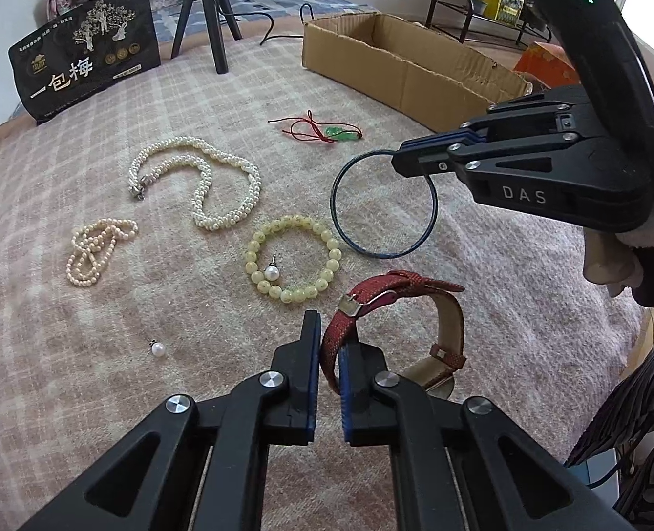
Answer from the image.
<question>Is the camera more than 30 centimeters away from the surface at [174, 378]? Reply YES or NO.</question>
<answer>NO.</answer>
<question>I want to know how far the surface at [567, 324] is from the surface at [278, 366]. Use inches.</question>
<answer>Approximately 8.9 inches.</answer>
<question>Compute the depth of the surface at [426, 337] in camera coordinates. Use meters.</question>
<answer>Approximately 0.169 meters.</answer>
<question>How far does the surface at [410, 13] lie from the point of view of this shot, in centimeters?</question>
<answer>Approximately 151.8 centimeters.</answer>
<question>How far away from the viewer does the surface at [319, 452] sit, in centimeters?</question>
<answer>Approximately 13.5 centimeters.</answer>
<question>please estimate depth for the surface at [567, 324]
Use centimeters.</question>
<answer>Approximately 17.9 centimeters.</answer>
